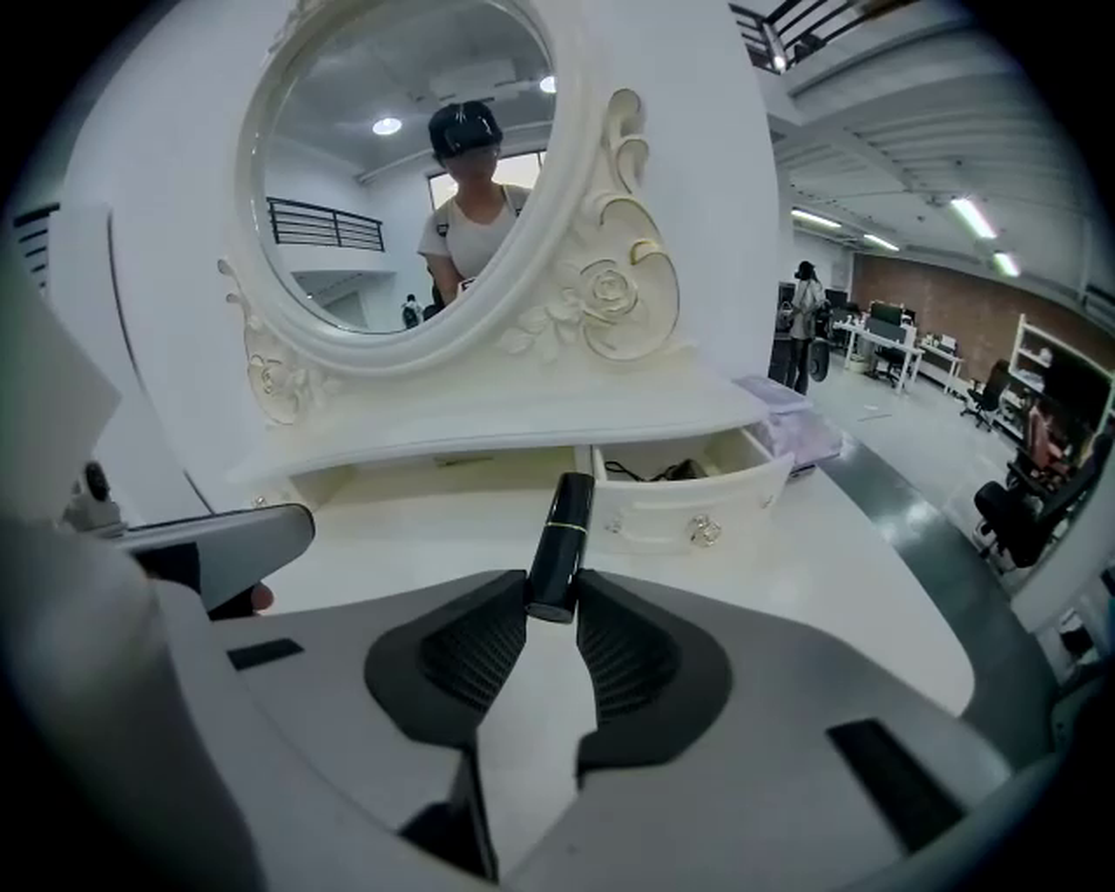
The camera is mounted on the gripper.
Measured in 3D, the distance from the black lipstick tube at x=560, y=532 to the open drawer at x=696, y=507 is 11 centimetres.
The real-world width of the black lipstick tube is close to 2 centimetres.
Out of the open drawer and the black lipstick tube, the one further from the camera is the open drawer.
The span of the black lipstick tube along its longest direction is 7 centimetres.
